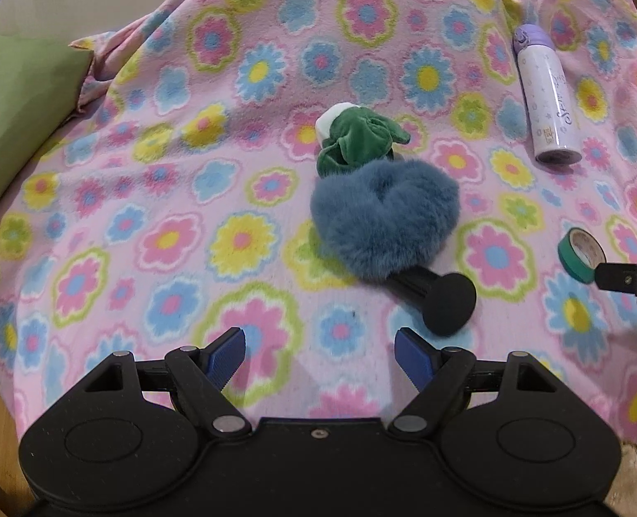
What is the Euclidean distance between the black round-headed handle @ (442,296) and the flowered pink blanket @ (153,199), in cm? Leave out the unit.
27.4
Out of the fluffy blue heart-shaped plush @ (384,217) and the flowered pink blanket @ (153,199), which is closer in?
fluffy blue heart-shaped plush
From where the camera stands, is pixel (151,227) or the black round-headed handle @ (442,296) closer?
black round-headed handle @ (442,296)
Pixel (108,300) is how far from the camera, in cm? Leave out the unit.
20.0
Is it pixel (290,241) or pixel (334,36) that's farther from the camera?
pixel (334,36)
what depth is pixel (460,67) at
(in cm) Leave out the unit.
27.2
